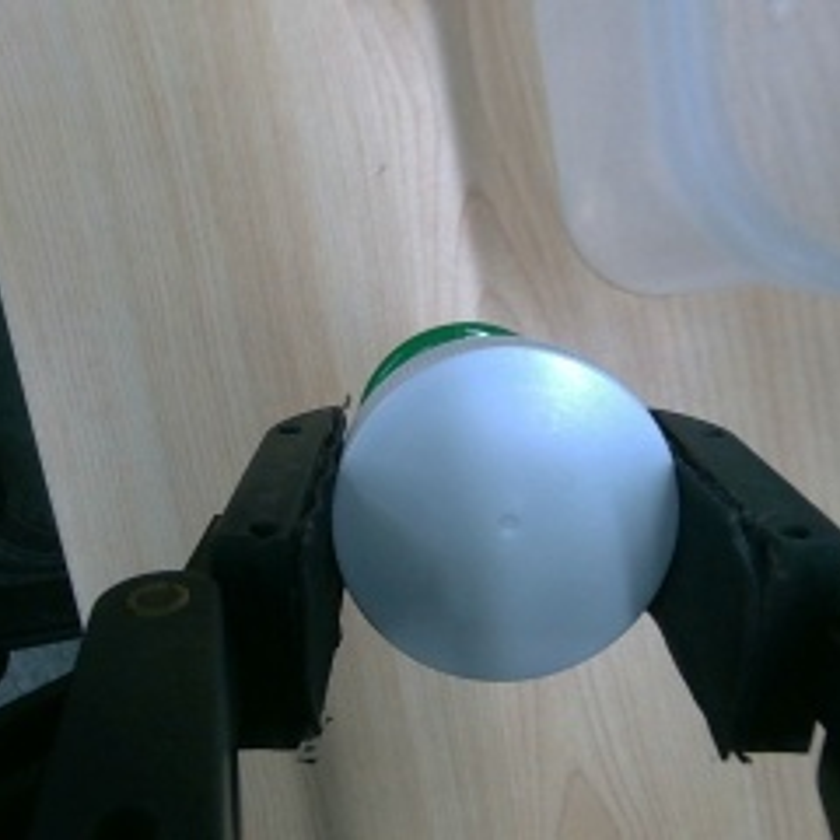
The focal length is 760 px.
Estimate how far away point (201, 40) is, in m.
0.205
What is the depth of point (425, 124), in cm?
21.0
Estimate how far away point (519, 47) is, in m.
0.209
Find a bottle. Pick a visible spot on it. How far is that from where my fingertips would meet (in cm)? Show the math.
Where the fingertips would meet: pixel (485, 463), depth ≈ 11.2 cm
Bottle: pixel (509, 509), depth ≈ 8.5 cm
Ahead = object depth - fingertip depth = 8.5 - 11.2 = -2.7 cm
Right of the fingertips ≈ 0.1 cm
Down from the fingertips ≈ 0.4 cm
Straight-line distance = √(ahead² + right² + down²) = √((-2.7)² + 0.1² + 0.4²) = 2.7 cm
